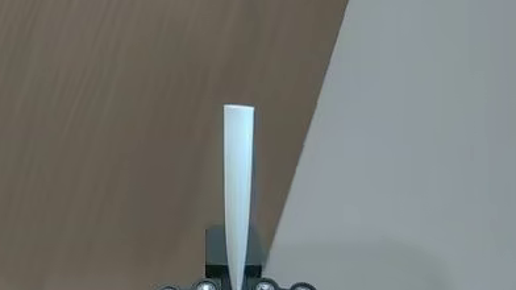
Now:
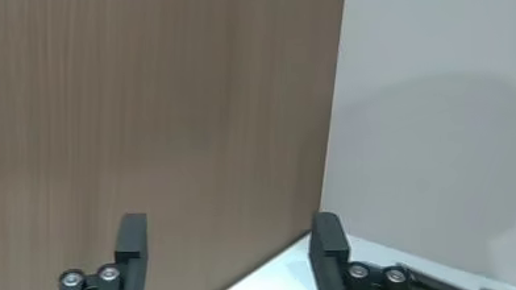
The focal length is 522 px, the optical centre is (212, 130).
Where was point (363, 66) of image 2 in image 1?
[306, 215]
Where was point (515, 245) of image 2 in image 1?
out of view
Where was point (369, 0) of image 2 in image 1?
[322, 157]
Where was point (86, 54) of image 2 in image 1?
[66, 168]
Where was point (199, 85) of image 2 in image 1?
[159, 210]
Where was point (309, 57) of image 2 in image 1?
[260, 197]
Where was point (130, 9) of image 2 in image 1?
[117, 133]
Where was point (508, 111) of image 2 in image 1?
[428, 287]
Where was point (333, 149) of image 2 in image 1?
hidden
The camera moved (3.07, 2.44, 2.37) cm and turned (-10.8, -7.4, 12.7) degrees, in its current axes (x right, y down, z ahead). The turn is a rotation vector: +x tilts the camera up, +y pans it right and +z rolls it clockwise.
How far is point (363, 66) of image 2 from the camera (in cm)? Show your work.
Match in image 1: (306, 215)
Lens distortion: small
Corrected for the turn = (306, 215) rotated by (10.8, 7.4, -12.7) degrees = (382, 87)
Shift in y = 87 - 66 = 21 px
Pixels from centre = 87 - 130 = -43 px
Depth = (focal length * move down - pixels from centre * move ahead) / shift = (522 * 2.44 - (-43) * 2.37) / 21 = (1273.68 - (-101.91)) / 21 = 1375.59 / 21 = 65.5 cm
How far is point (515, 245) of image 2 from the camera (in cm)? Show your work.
Match in image 1: out of view, so can't triangulate
Depth by eye: about 60.5 cm
